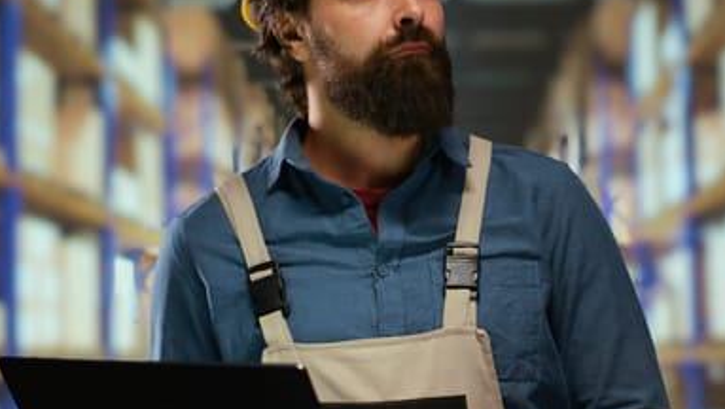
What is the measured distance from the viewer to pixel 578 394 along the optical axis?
1.51 m

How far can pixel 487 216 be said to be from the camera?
155 cm

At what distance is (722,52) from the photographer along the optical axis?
19.5ft

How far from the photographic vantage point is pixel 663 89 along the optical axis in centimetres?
666

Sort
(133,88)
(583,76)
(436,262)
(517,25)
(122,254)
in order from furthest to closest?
(133,88), (583,76), (517,25), (122,254), (436,262)

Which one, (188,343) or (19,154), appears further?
(19,154)

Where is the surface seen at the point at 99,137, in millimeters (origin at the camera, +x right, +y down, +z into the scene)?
(-1197, -306, 5823)

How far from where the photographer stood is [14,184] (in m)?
4.88

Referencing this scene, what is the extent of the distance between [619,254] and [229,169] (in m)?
0.84

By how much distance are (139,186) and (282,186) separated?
189 inches

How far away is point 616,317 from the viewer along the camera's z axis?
1495 millimetres

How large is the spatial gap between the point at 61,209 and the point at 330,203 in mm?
4137

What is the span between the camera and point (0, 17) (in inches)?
194

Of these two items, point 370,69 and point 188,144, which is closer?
point 370,69

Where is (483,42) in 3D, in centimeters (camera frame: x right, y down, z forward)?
(34, -46, 365)

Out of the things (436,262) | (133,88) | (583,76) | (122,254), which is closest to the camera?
(436,262)

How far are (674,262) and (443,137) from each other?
567 centimetres

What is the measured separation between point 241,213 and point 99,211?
170 inches

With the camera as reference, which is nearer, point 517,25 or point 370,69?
point 370,69

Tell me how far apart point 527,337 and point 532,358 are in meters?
0.03

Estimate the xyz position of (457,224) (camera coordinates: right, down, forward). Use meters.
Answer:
(0.11, 0.02, 1.54)

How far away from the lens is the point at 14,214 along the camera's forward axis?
4862 mm

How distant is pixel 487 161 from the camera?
5.19 ft
